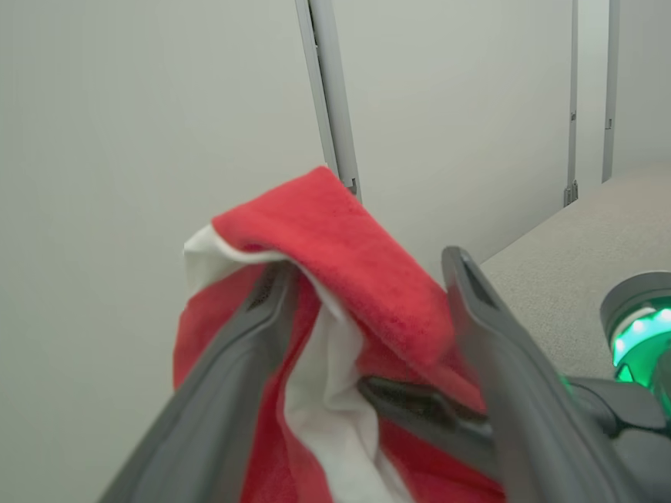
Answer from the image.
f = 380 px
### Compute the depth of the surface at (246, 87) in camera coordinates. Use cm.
59.1 centimeters

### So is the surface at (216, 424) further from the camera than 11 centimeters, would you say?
no

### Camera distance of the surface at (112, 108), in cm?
49.7 centimeters

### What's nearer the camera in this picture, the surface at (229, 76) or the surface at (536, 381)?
the surface at (536, 381)

